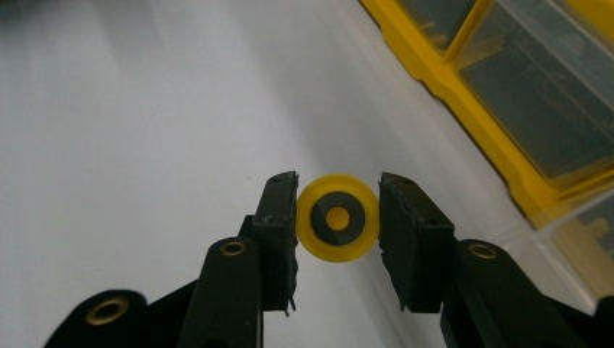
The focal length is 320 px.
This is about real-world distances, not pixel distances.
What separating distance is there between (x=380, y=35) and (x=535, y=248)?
20.9 centimetres

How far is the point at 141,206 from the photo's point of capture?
0.701ft

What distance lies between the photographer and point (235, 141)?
236mm

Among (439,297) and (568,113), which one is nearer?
(439,297)

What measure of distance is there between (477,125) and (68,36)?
0.344 meters

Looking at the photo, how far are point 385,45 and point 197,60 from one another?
164 millimetres

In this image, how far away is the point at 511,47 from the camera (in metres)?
0.192

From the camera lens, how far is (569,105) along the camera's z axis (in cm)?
17.5

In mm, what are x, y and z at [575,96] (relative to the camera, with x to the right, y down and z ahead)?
(147, -42, 170)

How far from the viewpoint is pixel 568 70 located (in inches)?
6.65

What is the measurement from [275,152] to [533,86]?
170 millimetres

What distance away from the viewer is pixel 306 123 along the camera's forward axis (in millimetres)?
244

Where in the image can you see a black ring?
[338,218]

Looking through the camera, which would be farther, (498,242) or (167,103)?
(167,103)

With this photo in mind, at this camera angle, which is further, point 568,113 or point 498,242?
point 498,242

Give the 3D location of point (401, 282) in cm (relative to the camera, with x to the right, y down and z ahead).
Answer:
(2.4, 2.7, 7.8)

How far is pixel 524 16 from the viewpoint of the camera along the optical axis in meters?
0.164

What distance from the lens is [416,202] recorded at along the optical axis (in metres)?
0.078
